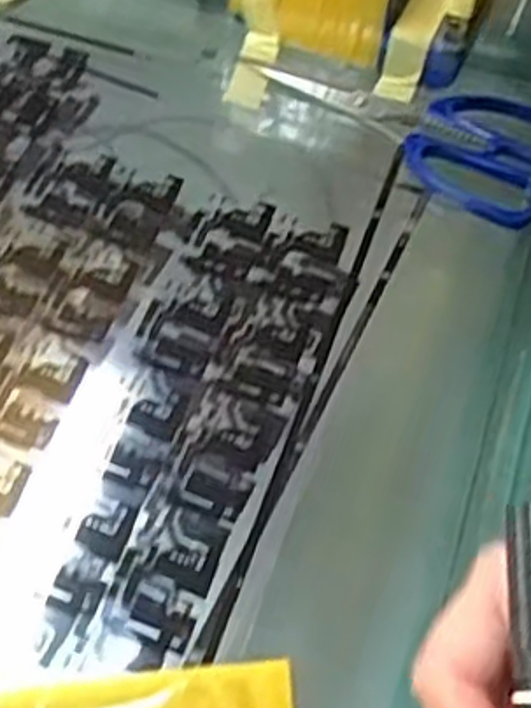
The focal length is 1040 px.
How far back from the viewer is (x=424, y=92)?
575 mm

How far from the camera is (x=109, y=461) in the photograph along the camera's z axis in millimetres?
449

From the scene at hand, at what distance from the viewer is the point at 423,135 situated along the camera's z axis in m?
0.543

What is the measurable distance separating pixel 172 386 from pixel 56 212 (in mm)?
118

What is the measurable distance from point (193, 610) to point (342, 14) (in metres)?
0.331

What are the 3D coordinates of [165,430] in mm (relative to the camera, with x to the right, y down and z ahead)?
(-45, 33, 458)

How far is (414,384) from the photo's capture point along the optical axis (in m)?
0.762

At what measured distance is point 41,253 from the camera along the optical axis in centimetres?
50.4

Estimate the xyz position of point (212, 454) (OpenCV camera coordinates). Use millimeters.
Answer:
(-23, 43, 453)

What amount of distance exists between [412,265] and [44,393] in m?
0.331

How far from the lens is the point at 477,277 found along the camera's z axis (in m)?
0.716

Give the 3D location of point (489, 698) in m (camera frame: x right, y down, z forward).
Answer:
(0.056, 0.087, 0.278)

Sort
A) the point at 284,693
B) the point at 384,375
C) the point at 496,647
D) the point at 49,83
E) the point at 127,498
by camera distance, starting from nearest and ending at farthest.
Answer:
the point at 496,647
the point at 284,693
the point at 127,498
the point at 49,83
the point at 384,375

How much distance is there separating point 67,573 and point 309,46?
32.8 cm

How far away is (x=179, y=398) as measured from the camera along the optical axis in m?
0.465

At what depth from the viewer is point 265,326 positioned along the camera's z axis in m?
0.489

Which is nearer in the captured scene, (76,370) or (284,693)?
(284,693)

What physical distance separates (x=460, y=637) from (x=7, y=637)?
194 millimetres

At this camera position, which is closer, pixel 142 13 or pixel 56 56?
pixel 56 56

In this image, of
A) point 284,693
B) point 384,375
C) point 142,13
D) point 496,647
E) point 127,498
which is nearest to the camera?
point 496,647

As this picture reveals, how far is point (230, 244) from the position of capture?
512mm

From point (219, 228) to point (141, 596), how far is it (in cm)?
18.9

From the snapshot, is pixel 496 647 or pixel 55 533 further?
pixel 55 533
